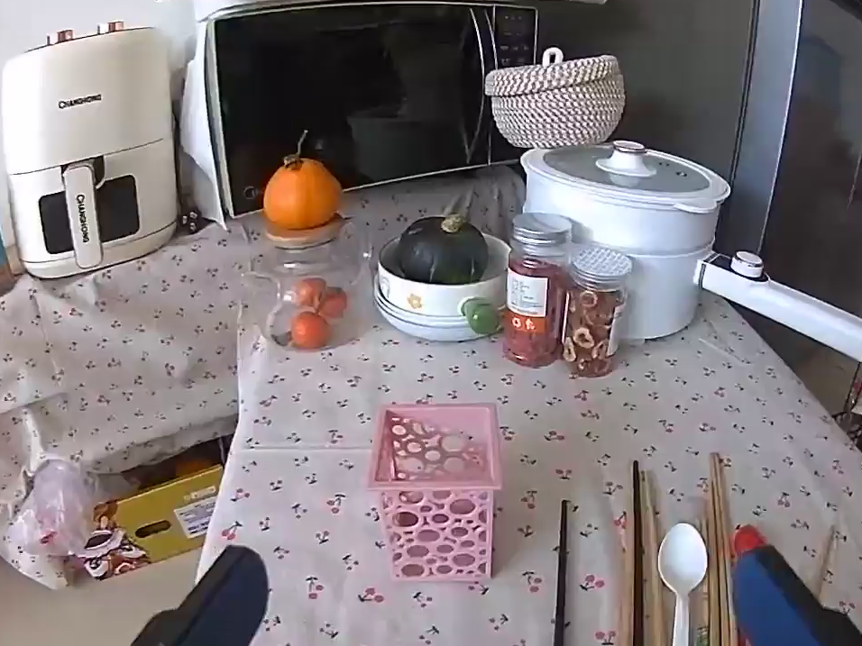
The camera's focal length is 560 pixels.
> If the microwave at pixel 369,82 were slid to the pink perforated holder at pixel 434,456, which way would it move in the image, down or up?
Down
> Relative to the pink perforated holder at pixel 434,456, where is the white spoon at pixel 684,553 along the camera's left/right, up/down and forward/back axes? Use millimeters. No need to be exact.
176 mm to the right, then 71 mm down, then 10 mm back
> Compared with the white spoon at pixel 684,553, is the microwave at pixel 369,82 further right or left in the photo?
Left
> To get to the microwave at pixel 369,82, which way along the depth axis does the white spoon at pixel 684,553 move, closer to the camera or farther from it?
Farther
